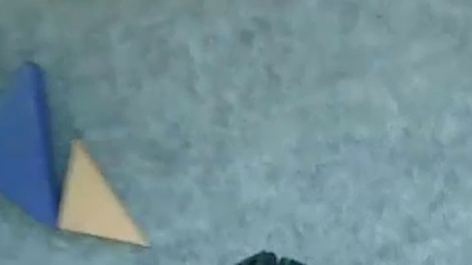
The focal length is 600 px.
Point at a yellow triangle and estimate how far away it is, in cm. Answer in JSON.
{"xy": [92, 208], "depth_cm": 23.8}
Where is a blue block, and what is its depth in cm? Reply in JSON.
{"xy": [8, 153], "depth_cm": 24.0}
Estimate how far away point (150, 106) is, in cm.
25.2
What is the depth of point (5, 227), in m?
0.246
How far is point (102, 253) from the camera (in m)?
0.247
